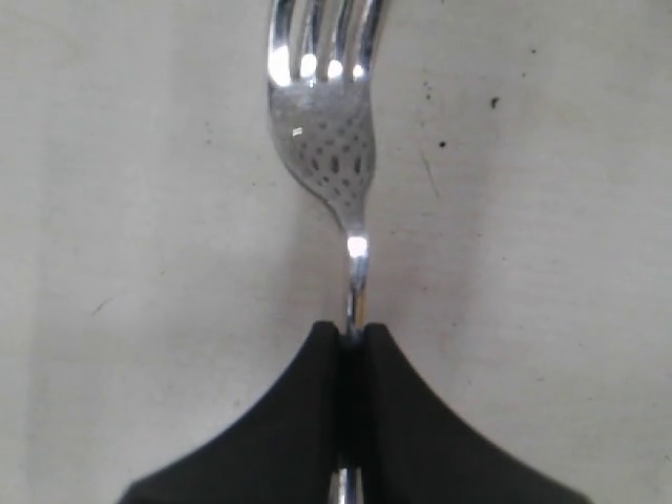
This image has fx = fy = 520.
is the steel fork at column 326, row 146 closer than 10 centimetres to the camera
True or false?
False.
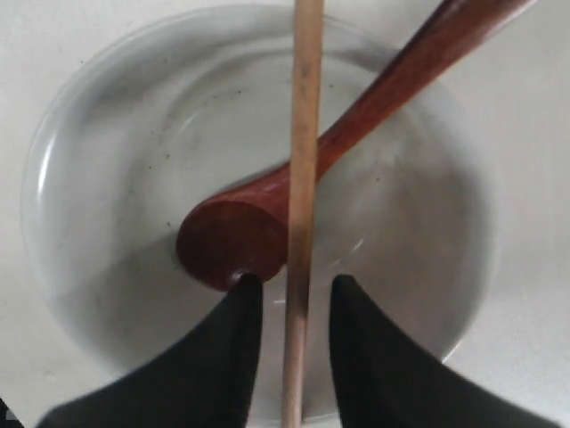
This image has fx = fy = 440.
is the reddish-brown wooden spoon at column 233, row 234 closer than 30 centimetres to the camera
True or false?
True.
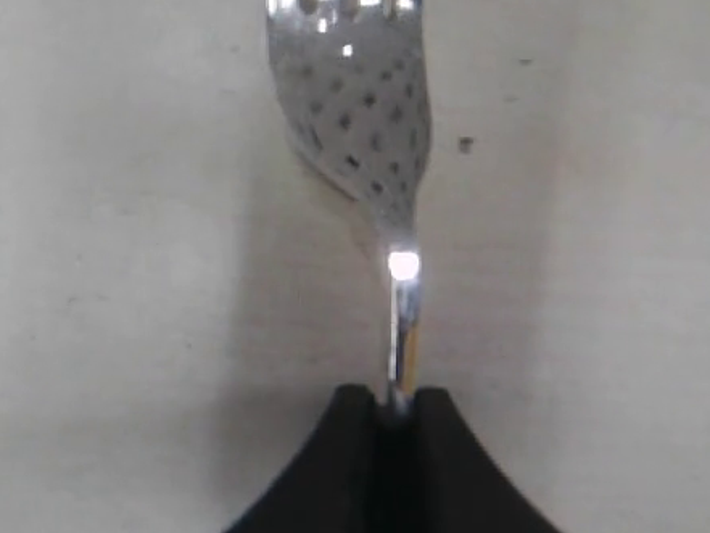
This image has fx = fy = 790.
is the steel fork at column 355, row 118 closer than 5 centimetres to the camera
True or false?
False.
